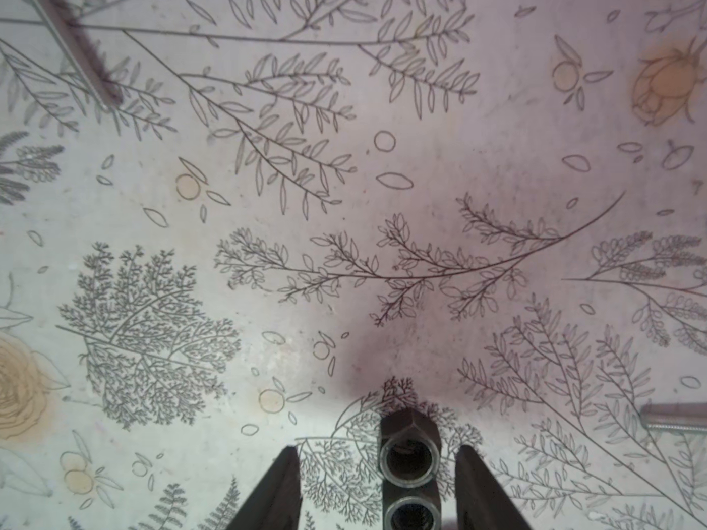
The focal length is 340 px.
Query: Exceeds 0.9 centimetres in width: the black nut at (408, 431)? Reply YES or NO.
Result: YES
